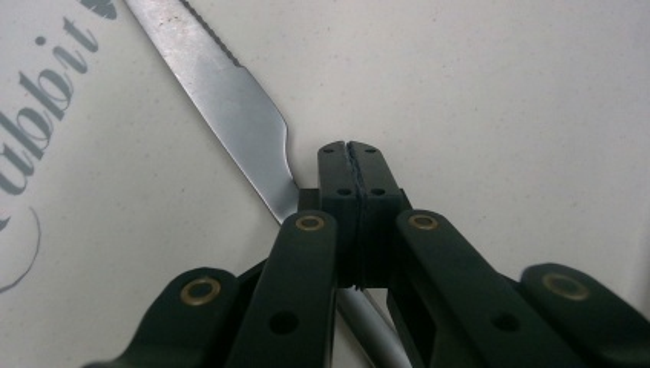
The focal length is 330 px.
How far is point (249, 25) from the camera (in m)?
0.112
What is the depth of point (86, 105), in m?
0.103
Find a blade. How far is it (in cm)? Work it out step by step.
Position in the image: (223, 92)
Opposite edges: (201, 113), (252, 76)
Size in the image = sqrt((252 - 201)**2 + (113 - 76)**2) = 63 px
Physical size ~ 2.1 cm
Distance from the camera = focal length * physical size / size in the image = 330 * 2.1 / 63 = 11.0 cm
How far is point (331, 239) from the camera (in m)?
0.069
